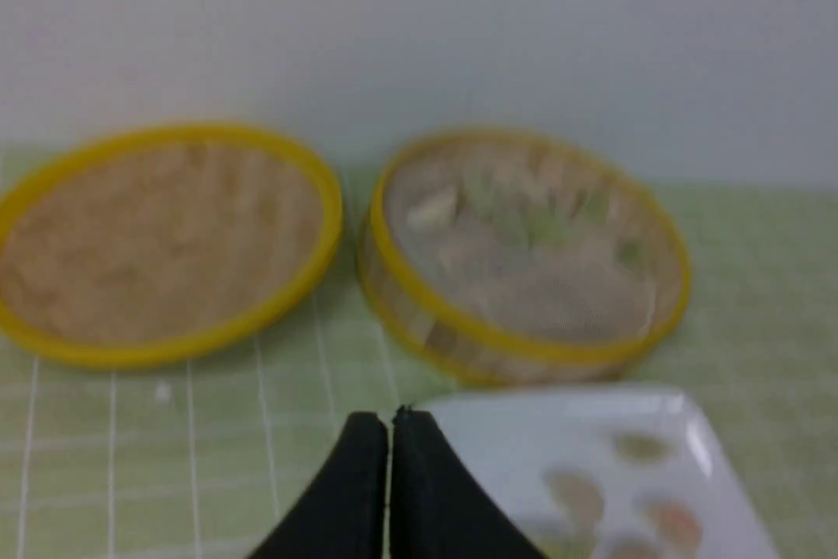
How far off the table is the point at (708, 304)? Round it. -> Its height is 0 inches.
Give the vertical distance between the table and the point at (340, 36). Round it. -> Its height is 5 inches.
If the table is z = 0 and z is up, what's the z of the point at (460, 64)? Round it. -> It's 4 inches up.
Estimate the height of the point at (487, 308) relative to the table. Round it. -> It's 1 inch up.
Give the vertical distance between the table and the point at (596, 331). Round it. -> Its height is 1 inch.
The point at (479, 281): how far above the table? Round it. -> Its height is 1 inch.
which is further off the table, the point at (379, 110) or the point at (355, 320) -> It's the point at (379, 110).
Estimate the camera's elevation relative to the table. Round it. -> The camera is at 17 inches.
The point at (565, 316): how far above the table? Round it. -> Its height is 1 inch.
